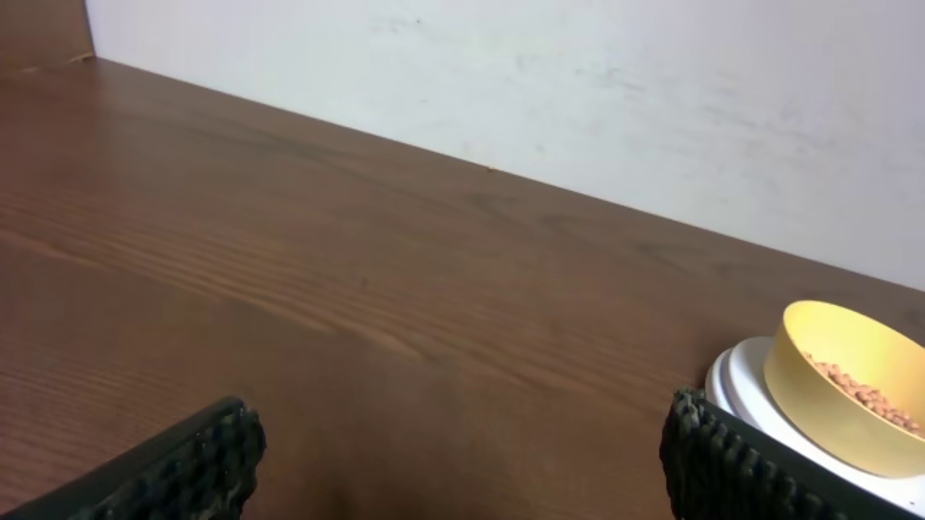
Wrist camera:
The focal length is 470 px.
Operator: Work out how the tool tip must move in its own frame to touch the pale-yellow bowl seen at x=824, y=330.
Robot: 26.0 cm to the right / 12.1 cm down / 21.0 cm forward.
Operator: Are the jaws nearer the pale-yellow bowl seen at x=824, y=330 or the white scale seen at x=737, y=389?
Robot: The white scale.
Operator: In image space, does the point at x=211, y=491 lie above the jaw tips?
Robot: No.
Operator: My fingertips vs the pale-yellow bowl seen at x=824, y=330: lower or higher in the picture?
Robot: Lower.
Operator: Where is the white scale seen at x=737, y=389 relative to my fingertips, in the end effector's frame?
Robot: 18.3 cm to the right / 14.3 cm down / 17.3 cm forward.
